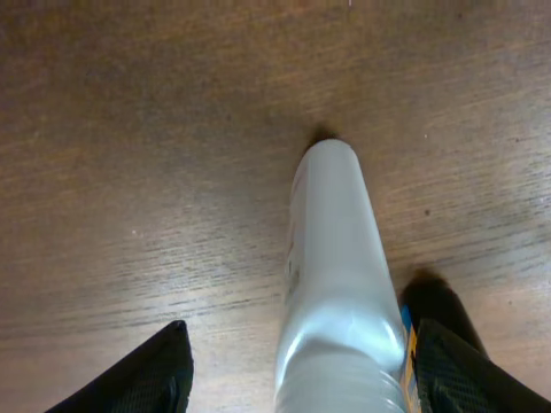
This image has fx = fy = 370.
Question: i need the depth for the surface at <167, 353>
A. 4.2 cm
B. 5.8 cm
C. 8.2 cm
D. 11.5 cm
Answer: C.

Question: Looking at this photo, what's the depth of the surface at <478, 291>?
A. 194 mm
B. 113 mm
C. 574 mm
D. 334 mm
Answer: A.

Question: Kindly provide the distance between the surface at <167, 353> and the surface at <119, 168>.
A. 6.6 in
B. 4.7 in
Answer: B.

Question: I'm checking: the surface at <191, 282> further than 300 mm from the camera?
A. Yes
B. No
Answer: B.

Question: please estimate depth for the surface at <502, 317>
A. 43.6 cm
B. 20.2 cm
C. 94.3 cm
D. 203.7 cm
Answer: B.

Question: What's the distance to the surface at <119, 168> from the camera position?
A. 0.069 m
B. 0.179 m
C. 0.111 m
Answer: B.

